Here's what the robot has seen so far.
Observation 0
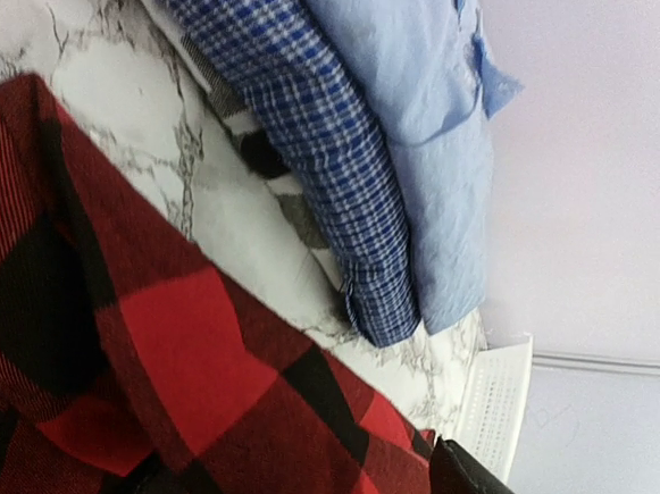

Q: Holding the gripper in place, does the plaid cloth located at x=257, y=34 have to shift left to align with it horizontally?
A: no
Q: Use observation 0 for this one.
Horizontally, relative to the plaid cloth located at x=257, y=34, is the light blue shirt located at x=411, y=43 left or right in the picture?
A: right
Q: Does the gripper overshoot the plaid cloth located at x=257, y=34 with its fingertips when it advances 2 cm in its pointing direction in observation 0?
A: no
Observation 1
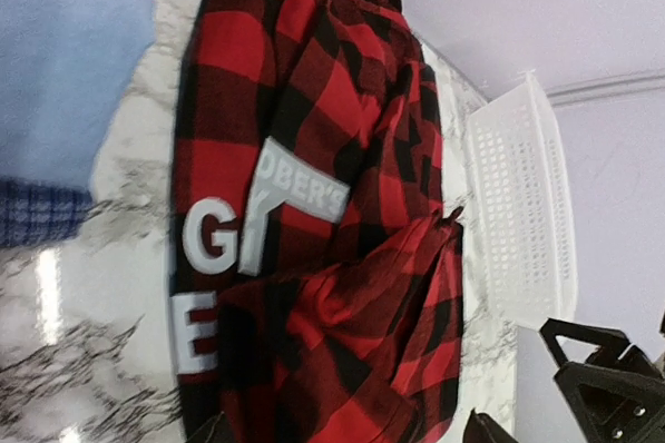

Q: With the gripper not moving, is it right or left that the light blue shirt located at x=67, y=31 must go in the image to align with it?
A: right
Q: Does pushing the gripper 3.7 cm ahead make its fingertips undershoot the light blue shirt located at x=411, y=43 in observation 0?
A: yes
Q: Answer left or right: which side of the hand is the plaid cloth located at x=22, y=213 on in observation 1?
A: left
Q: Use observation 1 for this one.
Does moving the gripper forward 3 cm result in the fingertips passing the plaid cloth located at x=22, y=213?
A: yes
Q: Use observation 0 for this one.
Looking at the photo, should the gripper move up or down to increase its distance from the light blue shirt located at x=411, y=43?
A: down
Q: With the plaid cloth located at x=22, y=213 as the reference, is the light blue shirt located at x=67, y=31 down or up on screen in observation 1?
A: up
